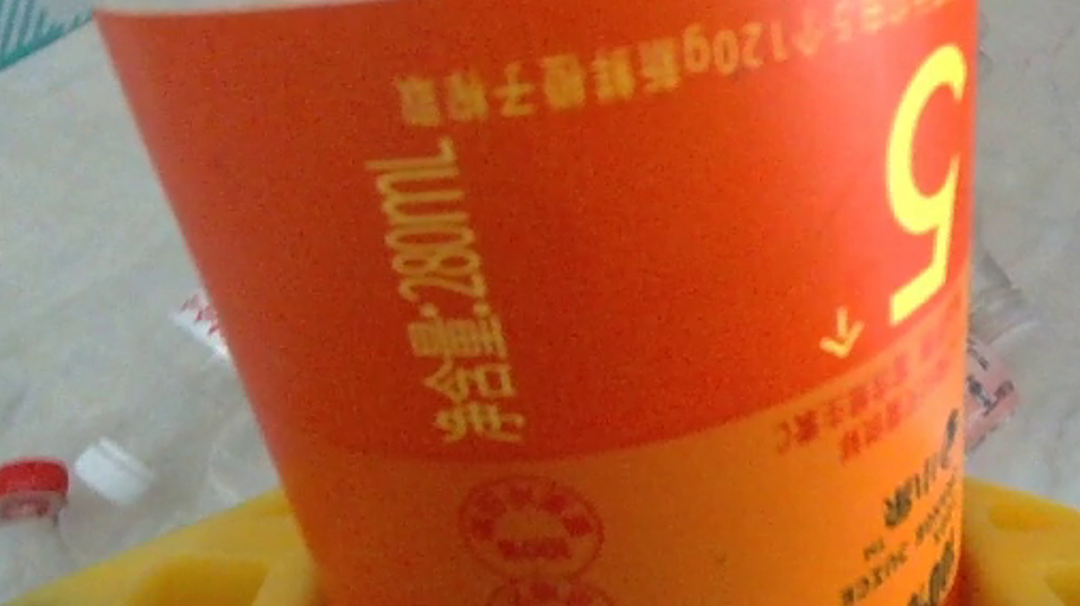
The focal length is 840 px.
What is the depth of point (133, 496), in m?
0.38
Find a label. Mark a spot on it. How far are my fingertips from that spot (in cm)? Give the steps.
Where the fingertips would meet: pixel (667, 520), depth: about 9.3 cm
Label: pixel (579, 259), depth: about 4.9 cm
Ahead = object depth - fingertip depth = 4.9 - 9.3 = -4.4 cm
Right of the fingertips: about -0.5 cm
Down from the fingertips: about -3.2 cm
Total distance = sqrt(ahead^2 + right^2 + down^2) = sqrt((-4.4)^2 + (-0.5)^2 + (-3.2)^2) = 5.5 cm
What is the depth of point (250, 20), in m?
0.05
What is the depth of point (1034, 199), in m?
0.51
